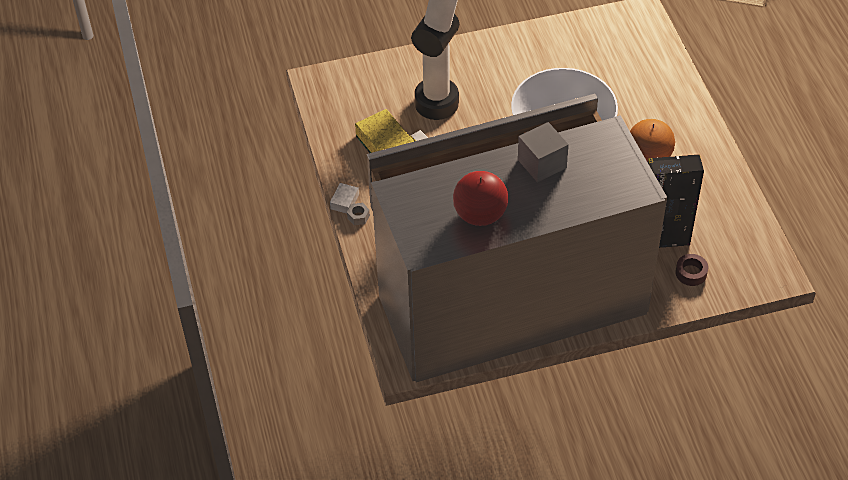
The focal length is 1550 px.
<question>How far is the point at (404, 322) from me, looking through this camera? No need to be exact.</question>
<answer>7 ft</answer>
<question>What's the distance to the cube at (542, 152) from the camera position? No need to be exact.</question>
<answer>7 ft</answer>
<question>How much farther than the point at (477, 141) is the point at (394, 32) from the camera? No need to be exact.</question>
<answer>6 ft</answer>
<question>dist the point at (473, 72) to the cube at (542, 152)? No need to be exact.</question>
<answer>2 ft</answer>
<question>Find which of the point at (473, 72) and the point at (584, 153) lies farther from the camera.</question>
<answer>the point at (473, 72)</answer>
